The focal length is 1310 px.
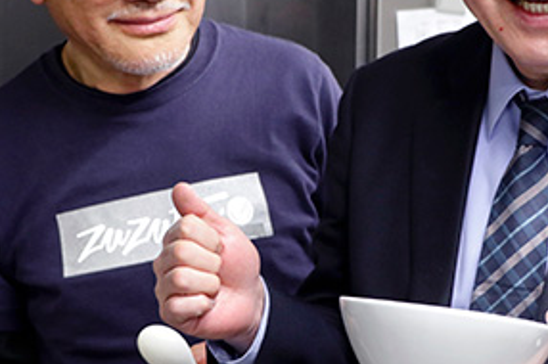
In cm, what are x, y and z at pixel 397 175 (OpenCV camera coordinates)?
(12, -1, 125)

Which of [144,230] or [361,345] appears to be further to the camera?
[144,230]

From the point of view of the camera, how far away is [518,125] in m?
1.20

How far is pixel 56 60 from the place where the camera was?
1589mm

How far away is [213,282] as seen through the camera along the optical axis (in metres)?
1.16

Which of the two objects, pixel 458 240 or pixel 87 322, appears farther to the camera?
pixel 87 322

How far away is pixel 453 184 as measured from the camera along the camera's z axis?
1.21 meters

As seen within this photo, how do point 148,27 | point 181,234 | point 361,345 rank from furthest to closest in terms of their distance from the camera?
point 148,27 > point 181,234 > point 361,345

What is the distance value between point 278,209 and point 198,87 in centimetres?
17

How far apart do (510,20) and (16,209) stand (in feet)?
2.20

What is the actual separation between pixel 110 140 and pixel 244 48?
213mm

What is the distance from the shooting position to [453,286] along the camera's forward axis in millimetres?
1177

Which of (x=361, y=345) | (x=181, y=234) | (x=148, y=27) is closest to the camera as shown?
(x=361, y=345)

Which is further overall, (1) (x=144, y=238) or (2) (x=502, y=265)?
(1) (x=144, y=238)

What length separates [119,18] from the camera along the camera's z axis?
4.77 feet

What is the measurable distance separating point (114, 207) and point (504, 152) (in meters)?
0.49

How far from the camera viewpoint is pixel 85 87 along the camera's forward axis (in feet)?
5.06

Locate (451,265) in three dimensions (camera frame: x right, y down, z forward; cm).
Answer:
(16, 7, 118)

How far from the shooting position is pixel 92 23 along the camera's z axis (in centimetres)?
146

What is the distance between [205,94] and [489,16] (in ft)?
1.64

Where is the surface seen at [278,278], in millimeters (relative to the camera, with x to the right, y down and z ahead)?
(5, 111, 1508)

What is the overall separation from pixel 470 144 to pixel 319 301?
0.23 metres

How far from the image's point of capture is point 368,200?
1265 mm
